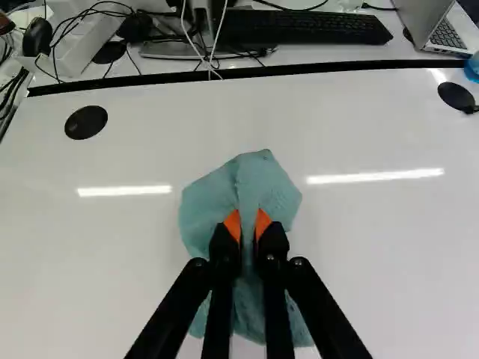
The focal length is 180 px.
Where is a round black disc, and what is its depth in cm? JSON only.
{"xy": [112, 50], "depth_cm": 43.6}
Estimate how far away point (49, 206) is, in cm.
29.4
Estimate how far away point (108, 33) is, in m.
0.443
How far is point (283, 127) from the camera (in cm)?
35.8
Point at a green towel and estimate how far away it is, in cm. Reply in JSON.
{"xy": [251, 182], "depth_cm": 16.8}
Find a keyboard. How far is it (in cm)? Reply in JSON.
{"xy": [245, 26], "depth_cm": 41.6}
